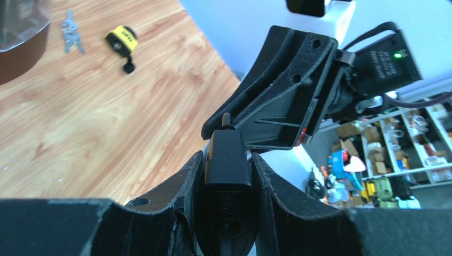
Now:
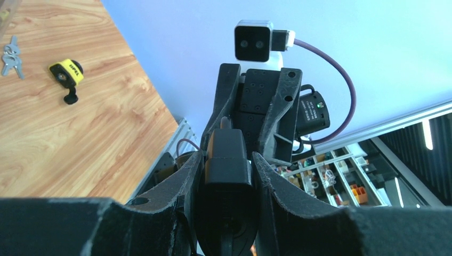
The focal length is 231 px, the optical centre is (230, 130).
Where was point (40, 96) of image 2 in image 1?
[102, 69]
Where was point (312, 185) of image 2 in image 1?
[394, 134]
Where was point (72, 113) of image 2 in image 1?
[133, 82]
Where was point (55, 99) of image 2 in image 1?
[116, 70]
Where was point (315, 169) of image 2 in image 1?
[399, 116]
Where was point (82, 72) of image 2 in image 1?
[136, 38]
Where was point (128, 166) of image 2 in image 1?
[193, 129]
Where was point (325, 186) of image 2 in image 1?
[413, 135]
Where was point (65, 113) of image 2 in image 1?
[127, 83]
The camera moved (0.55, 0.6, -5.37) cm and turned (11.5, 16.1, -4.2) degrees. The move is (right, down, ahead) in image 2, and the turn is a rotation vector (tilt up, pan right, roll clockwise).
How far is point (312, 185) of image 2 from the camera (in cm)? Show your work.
Match in image 1: (394, 134)
Lens distortion: small
With the camera's turn undone = (394, 134) rotated by (-11.5, -16.1, 4.2) degrees = (311, 186)
Parallax in x = 311 - 312 = -1 px, too small to triangulate
Estimated depth ≈ 467.4 cm
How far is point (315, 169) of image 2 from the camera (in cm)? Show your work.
Match in image 1: (399, 116)
Lens distortion: small
With the camera's turn undone = (399, 116) rotated by (-11.5, -16.1, 4.2) degrees = (315, 170)
Parallax in y = 170 - 169 = 1 px, too small to triangulate
Estimated depth ≈ 488.6 cm
